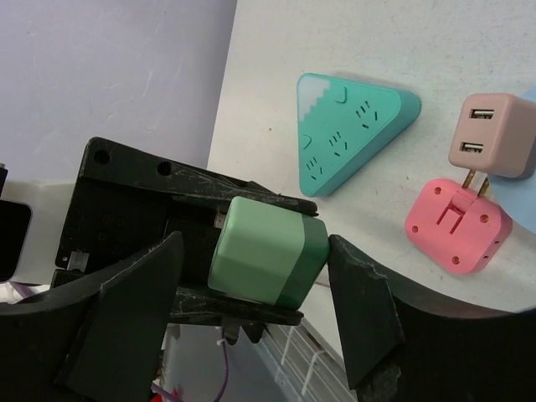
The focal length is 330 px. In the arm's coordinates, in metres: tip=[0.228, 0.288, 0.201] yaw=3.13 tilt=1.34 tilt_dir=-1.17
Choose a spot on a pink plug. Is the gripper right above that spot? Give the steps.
Pink plug: at (456, 226)
Where the gripper would land: (464, 255)
Offset right in the picture: about -0.004 m
Offset up in the picture: about 0.022 m
Picture right, in the arm's axes = (cos(yaw), sin(yaw)) = (cos(3.13), sin(3.13)) = (-1.000, 0.012)
Picture up, in the arm's axes = (-sin(yaw), cos(yaw)) = (-0.012, -1.000)
Move = offset right * picture right + offset up * picture up = -0.004 * (-1.000, 0.012) + 0.022 * (-0.012, -1.000) = (0.004, -0.022) m
Target = tip + move = (0.228, 0.288) + (0.004, -0.022) = (0.232, 0.266) m
Length of the move = sqrt(0.004^2 + (-0.022)^2) = 0.022 m
Lined up (within 0.02 m)? 0.022 >= 0.02, so no
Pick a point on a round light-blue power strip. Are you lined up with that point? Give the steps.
Round light-blue power strip: at (514, 193)
Where the gripper would land: (464, 255)
Offset right in the picture: about 0.043 m
Offset up in the picture: about 0.034 m
Picture right, in the arm's axes = (cos(yaw), sin(yaw)) = (cos(3.13), sin(3.13)) = (-1.000, 0.012)
Picture up, in the arm's axes = (-sin(yaw), cos(yaw)) = (-0.012, -1.000)
Move = offset right * picture right + offset up * picture up = 0.043 * (-1.000, 0.012) + 0.034 * (-0.012, -1.000) = (-0.043, -0.033) m
Target = tip + move = (0.228, 0.288) + (-0.043, -0.033) = (0.185, 0.255) m
Length of the move = sqrt((-0.043)^2 + (-0.033)^2) = 0.054 m
Lined up (within 0.02 m)? 0.054 >= 0.02, so no
